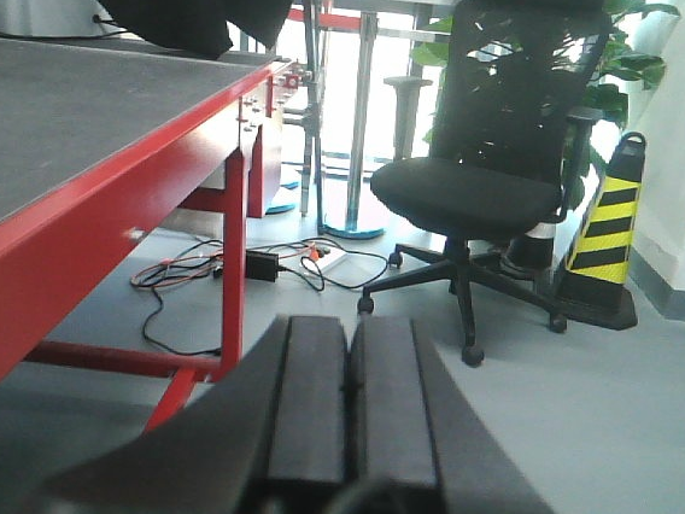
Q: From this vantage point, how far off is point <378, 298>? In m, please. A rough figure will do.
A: 2.02 m or so.
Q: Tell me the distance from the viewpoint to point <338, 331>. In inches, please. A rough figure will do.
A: I'd say 4 in.
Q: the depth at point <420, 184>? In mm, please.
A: Approximately 1694 mm.
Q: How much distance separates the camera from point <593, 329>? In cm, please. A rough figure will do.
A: 196 cm.
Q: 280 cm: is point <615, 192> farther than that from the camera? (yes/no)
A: no
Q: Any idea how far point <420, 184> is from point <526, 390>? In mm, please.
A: Approximately 632 mm.
